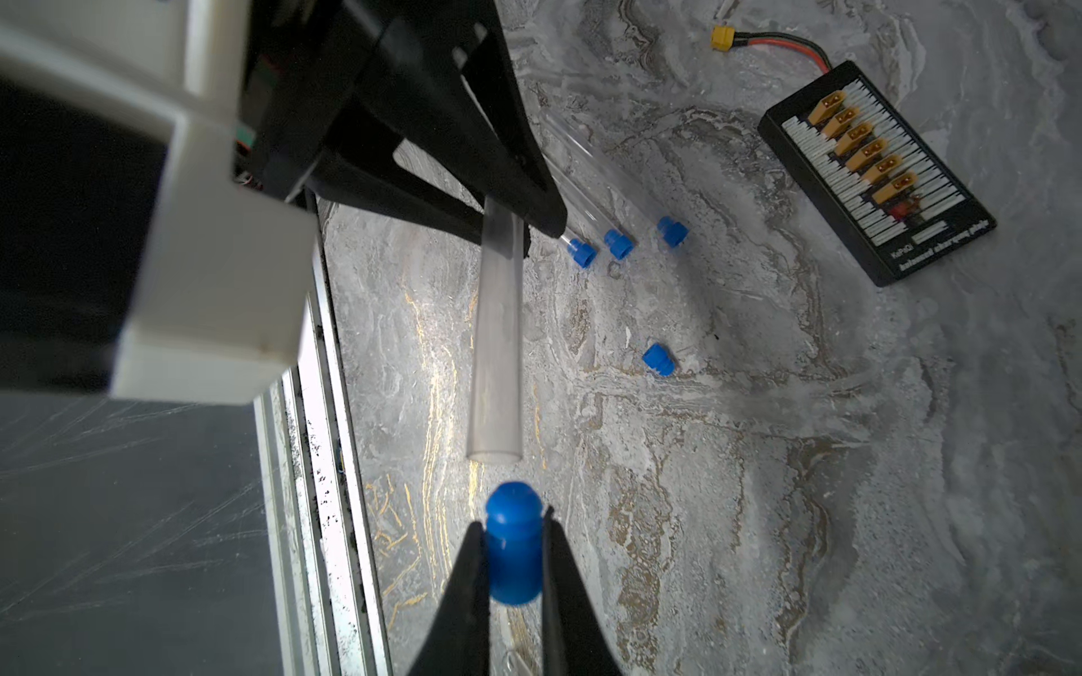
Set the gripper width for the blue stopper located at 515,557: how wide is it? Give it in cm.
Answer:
1.2 cm
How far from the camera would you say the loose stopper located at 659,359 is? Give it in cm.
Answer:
27.2 cm
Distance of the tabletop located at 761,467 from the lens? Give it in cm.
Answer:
26.0 cm
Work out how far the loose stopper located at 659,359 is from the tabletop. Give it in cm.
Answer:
9.6 cm
